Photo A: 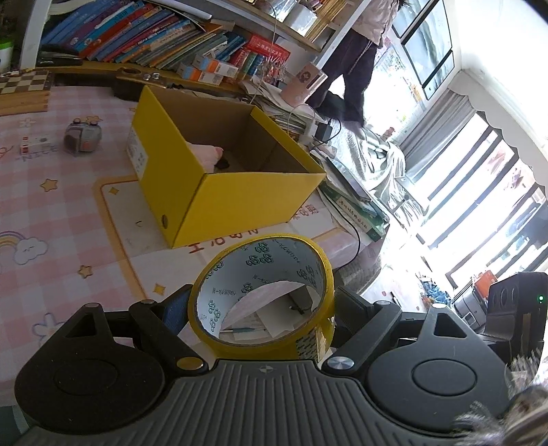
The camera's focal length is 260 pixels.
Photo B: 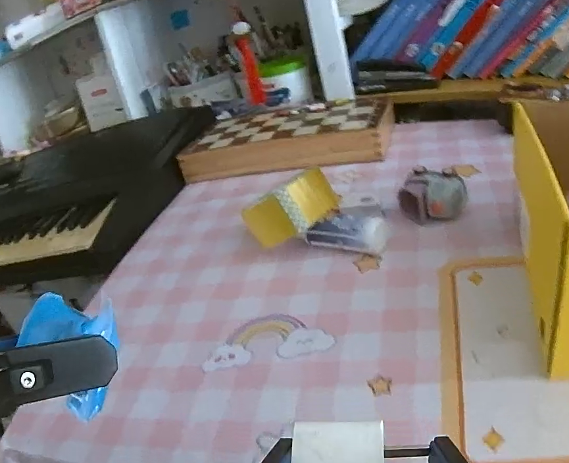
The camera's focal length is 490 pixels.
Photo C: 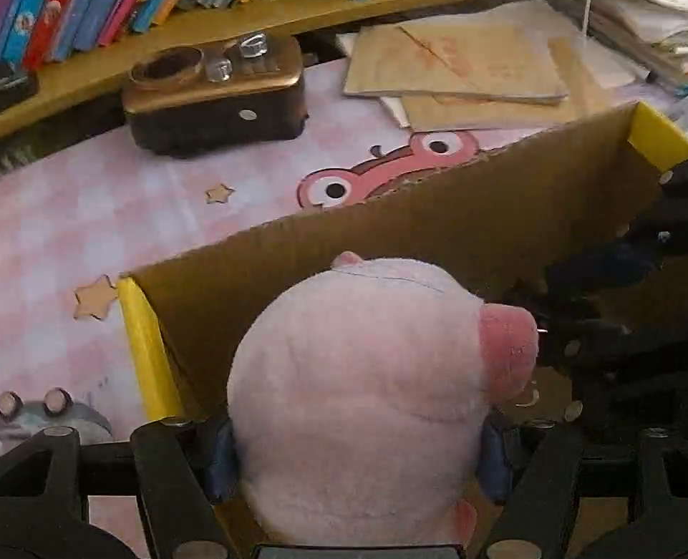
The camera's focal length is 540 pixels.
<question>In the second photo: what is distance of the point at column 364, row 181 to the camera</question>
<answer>0.57 metres.</answer>
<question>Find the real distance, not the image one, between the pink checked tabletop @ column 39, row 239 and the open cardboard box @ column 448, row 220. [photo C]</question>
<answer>0.30 metres.</answer>
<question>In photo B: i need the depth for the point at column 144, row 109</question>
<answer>0.95 metres.</answer>
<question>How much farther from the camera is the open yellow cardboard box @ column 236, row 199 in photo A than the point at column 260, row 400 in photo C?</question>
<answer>0.19 metres.</answer>
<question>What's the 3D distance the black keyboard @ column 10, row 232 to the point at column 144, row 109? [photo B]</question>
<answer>0.36 metres.</answer>
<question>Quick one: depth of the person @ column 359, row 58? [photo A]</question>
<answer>1.08 metres.</answer>
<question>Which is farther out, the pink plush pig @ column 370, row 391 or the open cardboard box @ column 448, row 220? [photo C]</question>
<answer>The open cardboard box.</answer>
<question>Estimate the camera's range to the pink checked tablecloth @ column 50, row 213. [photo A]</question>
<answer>0.22 metres.</answer>
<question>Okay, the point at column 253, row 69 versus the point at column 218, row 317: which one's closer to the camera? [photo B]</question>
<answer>The point at column 218, row 317.</answer>
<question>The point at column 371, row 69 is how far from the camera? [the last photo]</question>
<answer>0.44 metres.</answer>
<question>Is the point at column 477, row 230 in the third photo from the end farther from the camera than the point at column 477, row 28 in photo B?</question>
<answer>Yes.</answer>
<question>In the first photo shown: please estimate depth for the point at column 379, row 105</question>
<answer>1.99 metres.</answer>
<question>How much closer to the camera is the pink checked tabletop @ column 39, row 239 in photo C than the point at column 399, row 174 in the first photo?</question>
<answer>2.27 metres.</answer>
